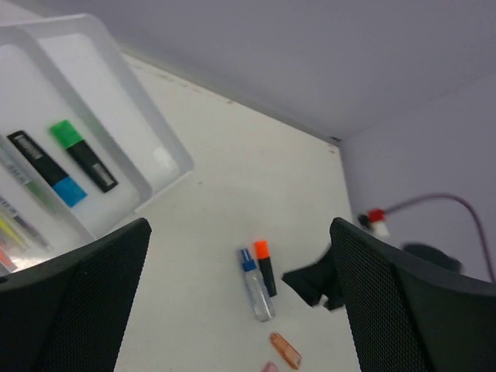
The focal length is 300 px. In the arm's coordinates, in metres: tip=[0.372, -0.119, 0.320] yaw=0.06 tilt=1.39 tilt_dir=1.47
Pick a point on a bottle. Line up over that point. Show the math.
Bottle: at (253, 280)
Going straight down, the gripper lands at: (65, 300)
Gap right in the image ≈ 0.280 m
Gap up in the image ≈ 0.055 m
Image right, in the arm's axes = (cos(yaw), sin(yaw)) = (cos(0.06), sin(0.06)) = (0.998, 0.060)
Image up, in the arm's axes = (-sin(yaw), cos(yaw)) = (-0.060, 0.998)
Move = gap right × image right + gap up × image up = 0.280 × (0.998, 0.060) + 0.055 × (-0.060, 0.998) = (0.276, 0.072) m
Target = tip + move = (0.372, -0.119) + (0.276, 0.072) = (0.648, -0.047) m
Distance to move = √(0.276² + 0.072²) = 0.285 m
Lined up before the move (within 0.02 m)? 0.285 ≥ 0.02, so no
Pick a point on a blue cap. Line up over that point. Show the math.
Blue cap: at (249, 265)
Going straight down, the gripper lands at: (65, 300)
Gap right in the image ≈ 0.267 m
Gap up in the image ≈ 0.080 m
Image right, in the arm's axes = (cos(yaw), sin(yaw)) = (cos(0.06), sin(0.06)) = (0.998, 0.060)
Image up, in the arm's axes = (-sin(yaw), cos(yaw)) = (-0.060, 0.998)
Move = gap right × image right + gap up × image up = 0.267 × (0.998, 0.060) + 0.080 × (-0.060, 0.998) = (0.262, 0.096) m
Target = tip + move = (0.372, -0.119) + (0.262, 0.096) = (0.634, -0.023) m
Distance to move = √(0.262² + 0.096²) = 0.279 m
Lined up before the move (within 0.02 m)? 0.279 ≥ 0.02, so no
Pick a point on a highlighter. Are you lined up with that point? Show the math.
Highlighter: at (66, 187)
Going straight down, the gripper lands at: (65, 300)
Gap right in the image ≈ -0.038 m
Gap up in the image ≈ 0.123 m
Image right, in the arm's axes = (cos(yaw), sin(yaw)) = (cos(0.06), sin(0.06)) = (0.998, 0.060)
Image up, in the arm's axes = (-sin(yaw), cos(yaw)) = (-0.060, 0.998)
Move = gap right × image right + gap up × image up = -0.038 × (0.998, 0.060) + 0.123 × (-0.060, 0.998) = (-0.045, 0.120) m
Target = tip + move = (0.372, -0.119) + (-0.045, 0.120) = (0.327, 0.001) m
Distance to move = √((-0.045)² + 0.120²) = 0.128 m
Lined up (within 0.02 m)? 0.128 ≥ 0.02, so no
